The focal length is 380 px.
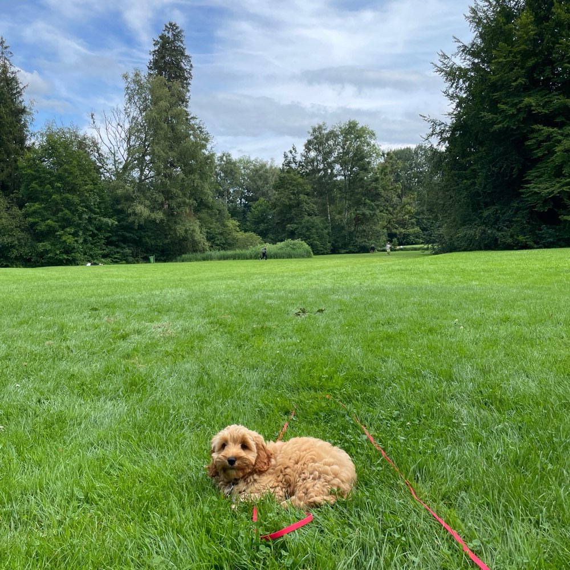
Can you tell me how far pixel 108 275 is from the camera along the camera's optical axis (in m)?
19.0

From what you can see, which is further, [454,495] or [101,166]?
[101,166]

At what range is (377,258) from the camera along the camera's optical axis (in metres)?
34.3

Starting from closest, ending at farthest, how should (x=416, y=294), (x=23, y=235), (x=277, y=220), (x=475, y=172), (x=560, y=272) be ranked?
1. (x=416, y=294)
2. (x=560, y=272)
3. (x=475, y=172)
4. (x=23, y=235)
5. (x=277, y=220)

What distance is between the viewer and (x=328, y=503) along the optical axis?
1.79m

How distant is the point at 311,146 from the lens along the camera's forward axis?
57625 millimetres

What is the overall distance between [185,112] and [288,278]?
35.3 meters

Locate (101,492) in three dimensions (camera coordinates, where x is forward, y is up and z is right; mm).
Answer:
(1922, -1051, -930)

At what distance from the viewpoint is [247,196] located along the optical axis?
235 ft

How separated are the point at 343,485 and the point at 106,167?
171 ft

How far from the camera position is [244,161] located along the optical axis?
7362 cm

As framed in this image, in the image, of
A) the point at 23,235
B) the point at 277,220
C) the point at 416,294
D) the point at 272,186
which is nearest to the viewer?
the point at 416,294

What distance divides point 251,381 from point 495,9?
37235mm

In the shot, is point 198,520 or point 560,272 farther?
point 560,272

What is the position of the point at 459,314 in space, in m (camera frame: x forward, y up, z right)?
(6.12, -0.48, 2.80)

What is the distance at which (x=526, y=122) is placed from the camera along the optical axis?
26.2 metres

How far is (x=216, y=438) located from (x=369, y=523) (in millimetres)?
872

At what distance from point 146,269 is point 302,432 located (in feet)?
80.8

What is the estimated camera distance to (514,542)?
58.3 inches

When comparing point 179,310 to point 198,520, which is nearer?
point 198,520

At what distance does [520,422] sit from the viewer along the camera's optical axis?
8.13 ft

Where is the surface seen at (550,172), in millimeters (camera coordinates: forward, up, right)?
(24375, 7185, 17020)

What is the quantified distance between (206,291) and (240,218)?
57.4 m
